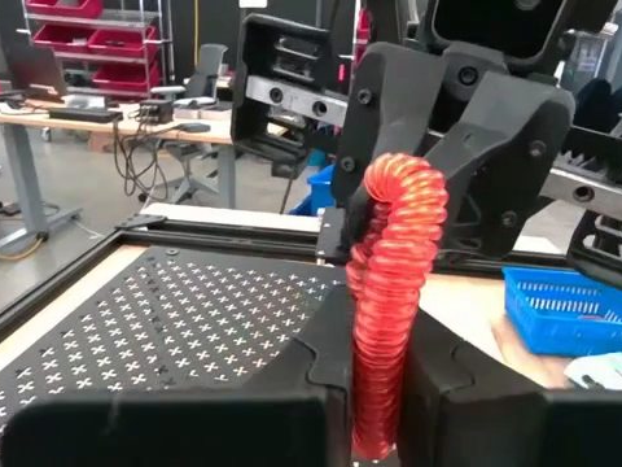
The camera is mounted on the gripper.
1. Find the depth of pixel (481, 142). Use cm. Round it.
around 12 centimeters
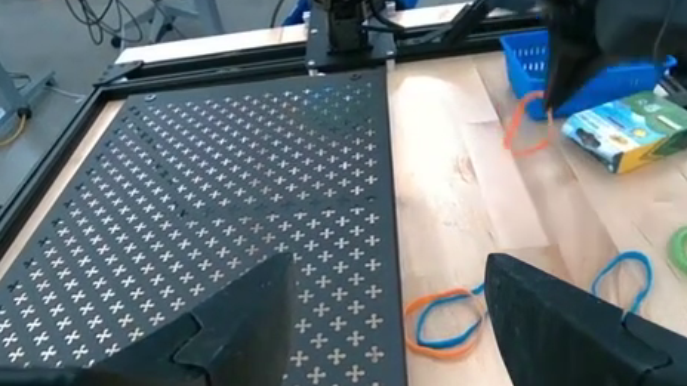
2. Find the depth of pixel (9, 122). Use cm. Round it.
around 250 centimeters
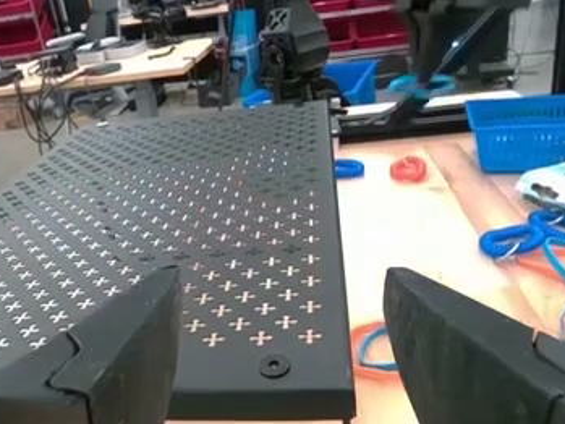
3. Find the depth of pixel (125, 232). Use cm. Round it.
around 25 centimeters
